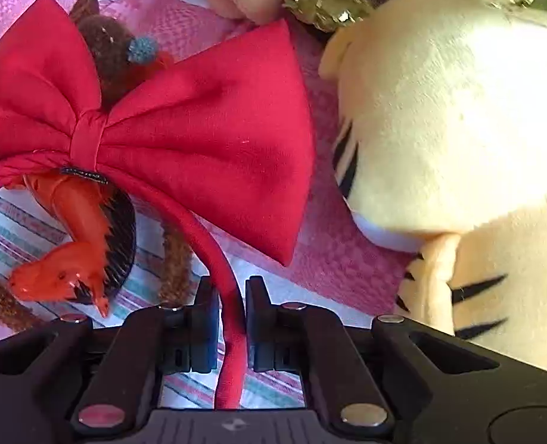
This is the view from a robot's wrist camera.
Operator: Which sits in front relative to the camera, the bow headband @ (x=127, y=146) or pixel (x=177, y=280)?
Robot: bow headband @ (x=127, y=146)
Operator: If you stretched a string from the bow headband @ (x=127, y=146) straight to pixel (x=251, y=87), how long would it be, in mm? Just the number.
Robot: 44
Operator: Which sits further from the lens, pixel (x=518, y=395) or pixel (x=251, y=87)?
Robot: pixel (x=251, y=87)
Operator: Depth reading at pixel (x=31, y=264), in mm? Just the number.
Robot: 168
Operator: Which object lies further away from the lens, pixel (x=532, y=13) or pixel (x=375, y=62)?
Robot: pixel (x=375, y=62)
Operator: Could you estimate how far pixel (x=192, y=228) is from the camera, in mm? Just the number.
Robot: 133
